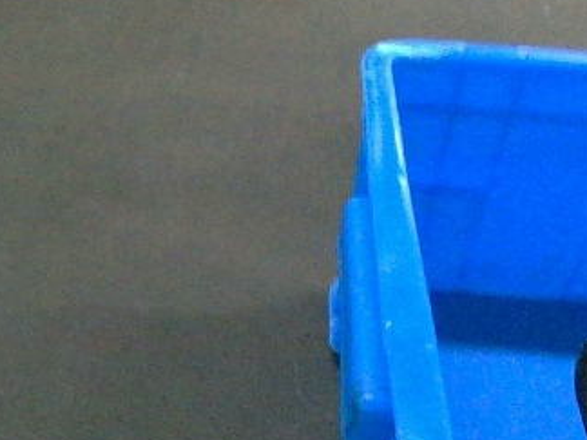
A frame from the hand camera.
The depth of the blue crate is 0.41 m.
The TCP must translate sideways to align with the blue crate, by 0.18 m to the right.
